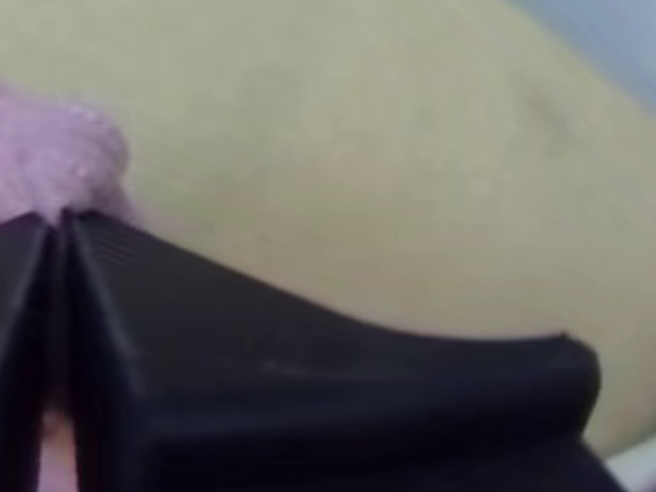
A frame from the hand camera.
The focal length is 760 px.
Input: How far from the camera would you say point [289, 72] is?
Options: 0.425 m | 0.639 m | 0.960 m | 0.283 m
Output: 0.283 m
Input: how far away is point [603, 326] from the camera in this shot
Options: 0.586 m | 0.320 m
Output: 0.320 m
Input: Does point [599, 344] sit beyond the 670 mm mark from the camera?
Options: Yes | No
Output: No
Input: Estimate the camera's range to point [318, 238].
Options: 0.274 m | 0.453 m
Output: 0.274 m
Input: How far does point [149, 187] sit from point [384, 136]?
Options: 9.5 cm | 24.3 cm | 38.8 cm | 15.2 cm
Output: 9.5 cm
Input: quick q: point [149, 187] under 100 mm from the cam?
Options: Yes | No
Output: No
